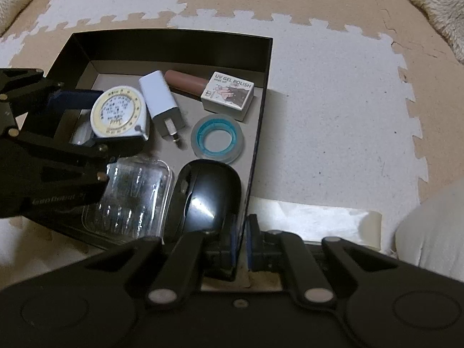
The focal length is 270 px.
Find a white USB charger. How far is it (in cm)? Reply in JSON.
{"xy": [162, 104], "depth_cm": 20.4}
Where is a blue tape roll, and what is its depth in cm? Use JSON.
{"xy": [218, 138], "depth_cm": 23.2}
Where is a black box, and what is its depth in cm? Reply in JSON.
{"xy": [173, 43], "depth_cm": 21.4}
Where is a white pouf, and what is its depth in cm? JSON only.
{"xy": [463, 245], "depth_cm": 12.3}
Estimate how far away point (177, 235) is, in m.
0.175
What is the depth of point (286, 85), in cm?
25.8
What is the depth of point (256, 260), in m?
0.091
